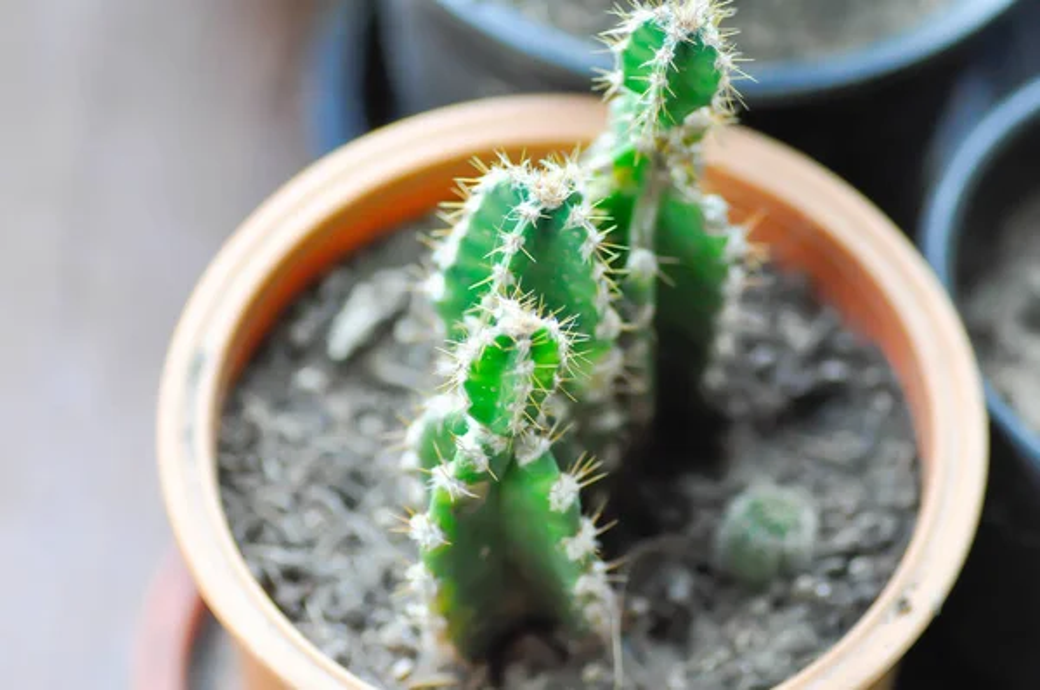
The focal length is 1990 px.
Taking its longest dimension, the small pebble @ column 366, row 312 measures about 2 centimetres.
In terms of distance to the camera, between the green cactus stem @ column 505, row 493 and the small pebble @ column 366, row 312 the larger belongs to the small pebble.
